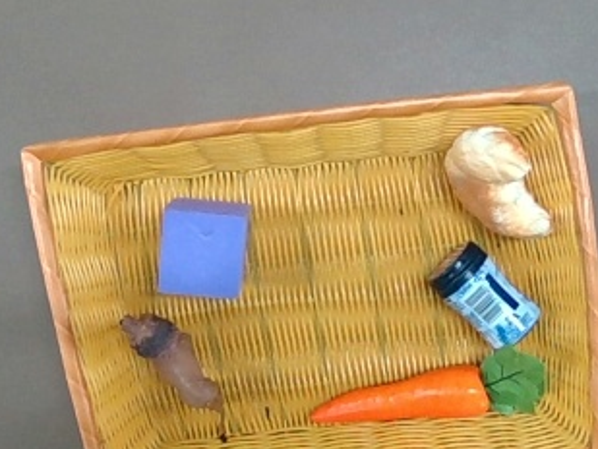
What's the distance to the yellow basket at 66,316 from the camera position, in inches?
Maybe 21.7in.
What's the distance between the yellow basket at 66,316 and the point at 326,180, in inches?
I'd say 8.6in.
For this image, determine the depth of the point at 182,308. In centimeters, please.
Its depth is about 61.2cm.
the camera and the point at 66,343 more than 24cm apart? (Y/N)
Y
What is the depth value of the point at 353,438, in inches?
23.2in, roughly.
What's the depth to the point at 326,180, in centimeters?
Approximately 59.6cm.
